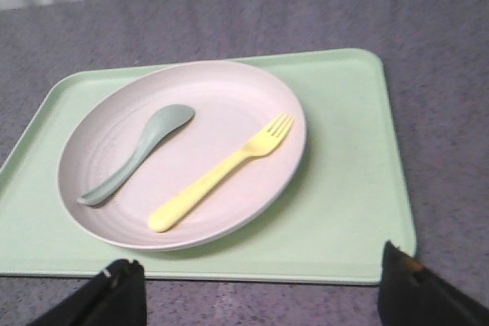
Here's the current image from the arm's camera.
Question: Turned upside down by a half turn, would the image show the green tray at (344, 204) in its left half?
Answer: yes

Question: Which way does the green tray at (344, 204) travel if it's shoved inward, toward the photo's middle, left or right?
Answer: left

